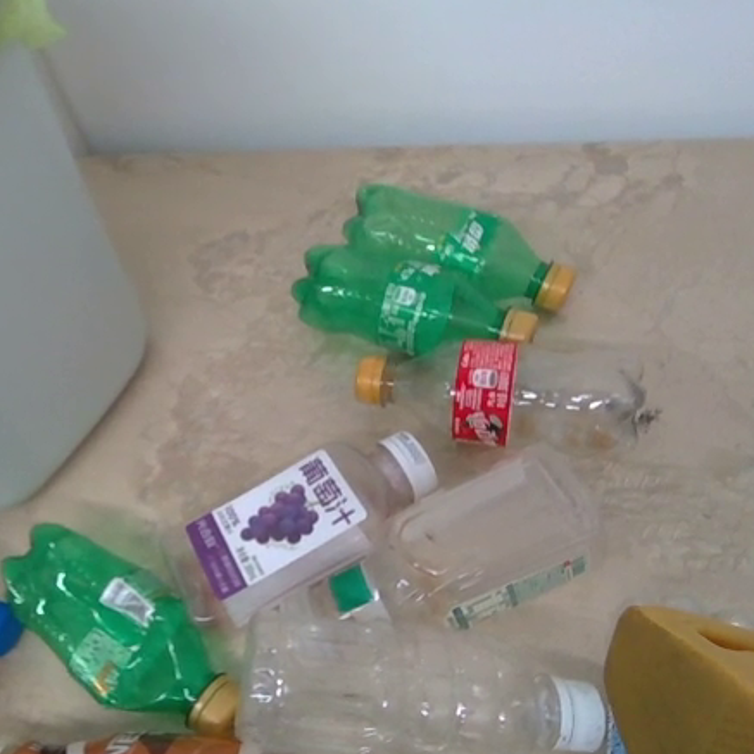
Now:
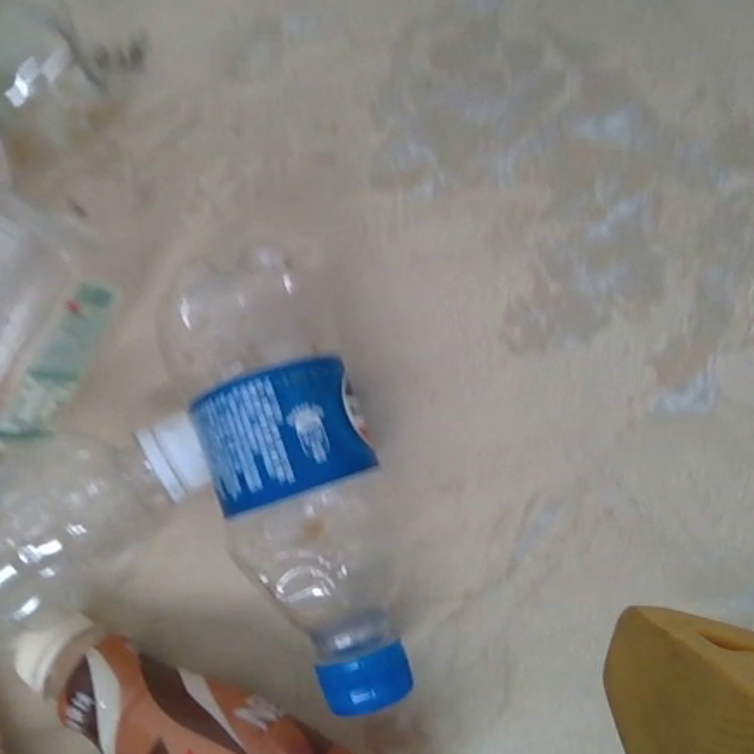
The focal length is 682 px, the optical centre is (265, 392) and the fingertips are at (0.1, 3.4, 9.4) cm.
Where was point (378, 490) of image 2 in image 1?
out of view
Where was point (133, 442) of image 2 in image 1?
[546, 681]
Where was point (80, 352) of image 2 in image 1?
[534, 591]
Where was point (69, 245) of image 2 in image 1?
[593, 521]
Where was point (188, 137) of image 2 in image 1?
[663, 496]
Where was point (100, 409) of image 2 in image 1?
[516, 637]
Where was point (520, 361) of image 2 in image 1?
out of view
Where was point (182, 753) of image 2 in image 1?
out of view
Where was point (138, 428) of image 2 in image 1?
[550, 674]
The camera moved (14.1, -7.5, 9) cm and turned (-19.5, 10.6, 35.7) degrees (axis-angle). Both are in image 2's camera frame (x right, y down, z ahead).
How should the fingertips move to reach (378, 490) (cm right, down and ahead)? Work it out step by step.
Match in image 1: out of view, so can't triangulate
Estimated depth ≈ 23.0 cm
Right of the camera = (x - centre x) × depth / focal length = (378 - 265) × 23.0 / 682 = 3.8 cm
Down from the camera = (y - centre y) × depth / focal length = (490 - 392) × 23.0 / 682 = 3.3 cm
Offset = (right, down, depth) - fingertips = (3.8, 3.3, 23.0) - (0.1, 3.4, 9.4) = (3.7, -0.1, 13.6) cm
Between the fingers? no
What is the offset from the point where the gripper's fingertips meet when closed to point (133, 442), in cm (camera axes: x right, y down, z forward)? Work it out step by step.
Match in image 1: (546, 681)
Lens distortion: small
Without the rotation = (546, 681) rotated by (19.5, -10.6, -35.7) degrees = (441, 281)
Shift in x = 441 - 133 = 308 px
Pixels from centre = 441 - 265 = 176 px
Depth = (focal length × move right - pixels from centre × move ahead) / shift = (682 × 14.1 - 176 × 9) / 308 = (9616.2 - 1584) / 308 = 8032.2 / 308 = 26.1 cm
Right of the camera = (x - centre x) × depth / focal length = (133 - 265) × 26.1 / 682 = -5.1 cm
Down from the camera = (y - centre y) × depth / focal length = (442 - 392) × 26.1 / 682 = 1.9 cm
Offset = (right, down, depth) - fingertips = (-5.1, 1.9, 26.1) - (0.1, 3.4, 9.4) = (-5.2, -1.5, 16.7) cm
Between the fingers? no
